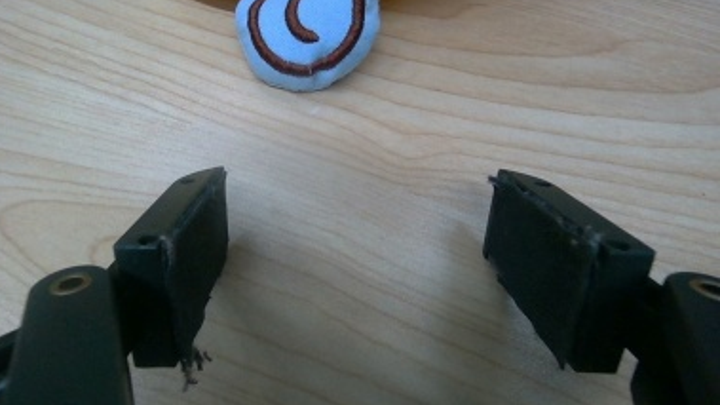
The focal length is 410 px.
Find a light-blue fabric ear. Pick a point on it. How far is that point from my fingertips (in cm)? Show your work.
Where the fingertips would meet: at (349, 204), depth ≈ 11.2 cm
Light-blue fabric ear: at (306, 10), depth ≈ 11.8 cm
Ahead = object depth − fingertip depth = 11.8 − 11.2 = 0.6 cm
Right of the fingertips ≈ -1.2 cm
Down from the fingertips ≈ -5.5 cm
Distance = √(ahead² + right² + down²) = √(0.6² + (-1.2)² + (-5.5)²) = 5.7 cm
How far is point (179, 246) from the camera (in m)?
0.07
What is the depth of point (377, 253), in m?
0.11
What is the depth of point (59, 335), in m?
0.05
